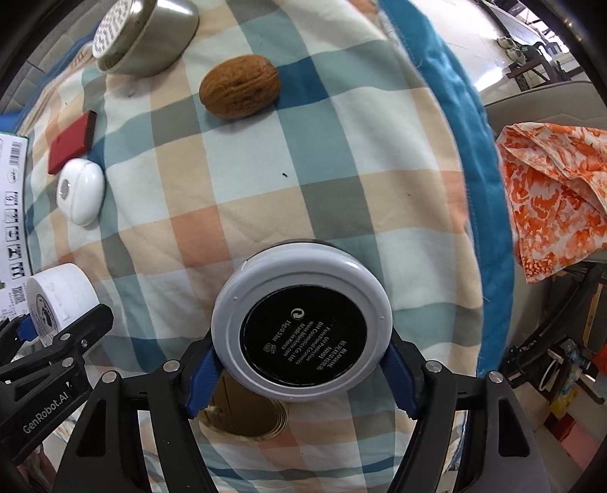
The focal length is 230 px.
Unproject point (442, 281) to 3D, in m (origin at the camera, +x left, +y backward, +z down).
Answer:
(-0.074, -0.105, 0.012)

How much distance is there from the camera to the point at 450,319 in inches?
4.29

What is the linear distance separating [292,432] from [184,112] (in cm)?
21.9

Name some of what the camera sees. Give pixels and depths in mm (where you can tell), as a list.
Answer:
- orange patterned cloth [554,193]
- gold round tin [242,415]: 132 mm
- round compact [301,328]: 89 mm

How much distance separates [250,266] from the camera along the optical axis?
0.084 metres

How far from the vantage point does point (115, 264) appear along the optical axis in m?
0.114

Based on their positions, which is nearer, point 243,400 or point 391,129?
point 391,129

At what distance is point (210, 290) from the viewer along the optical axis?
0.116 metres

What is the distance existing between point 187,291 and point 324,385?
3.34 inches

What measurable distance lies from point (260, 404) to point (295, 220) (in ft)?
0.385

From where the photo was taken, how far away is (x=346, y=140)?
0.098 m

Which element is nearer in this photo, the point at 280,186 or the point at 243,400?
the point at 280,186

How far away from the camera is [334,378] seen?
0.308 ft

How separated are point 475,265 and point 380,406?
0.108m

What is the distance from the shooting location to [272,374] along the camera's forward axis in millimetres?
94

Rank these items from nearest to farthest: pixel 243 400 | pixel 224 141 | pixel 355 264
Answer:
pixel 355 264 < pixel 224 141 < pixel 243 400

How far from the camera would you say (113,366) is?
131 mm

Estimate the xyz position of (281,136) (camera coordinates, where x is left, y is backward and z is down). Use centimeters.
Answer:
(0.9, -10.4, -6.0)
